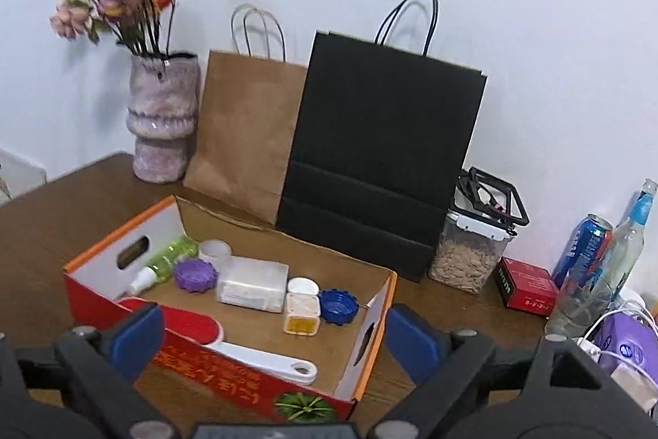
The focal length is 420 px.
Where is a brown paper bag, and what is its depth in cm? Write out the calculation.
Location: (251, 95)
Endpoints: (229, 204), (268, 13)
Size in pixels = √((268 - 229)² + (204 - 13)²) = 195 px
Real size ≈ 34.6 cm
Depth = focal length · real size / size in pixels = 420 · 34.6 / 195 = 74.5 cm
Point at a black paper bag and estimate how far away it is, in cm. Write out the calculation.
Location: (385, 123)
Endpoints: (294, 134), (457, 177)
Size in pixels = √((457 - 294)² + (177 - 134)²) = 169 px
Real size ≈ 24.7 cm
Depth = focal length · real size / size in pixels = 420 · 24.7 / 169 = 61.4 cm
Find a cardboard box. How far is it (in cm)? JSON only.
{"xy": [525, 286], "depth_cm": 56.9}
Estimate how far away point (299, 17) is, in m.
0.65
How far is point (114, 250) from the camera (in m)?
0.48
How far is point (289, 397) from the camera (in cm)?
34.5
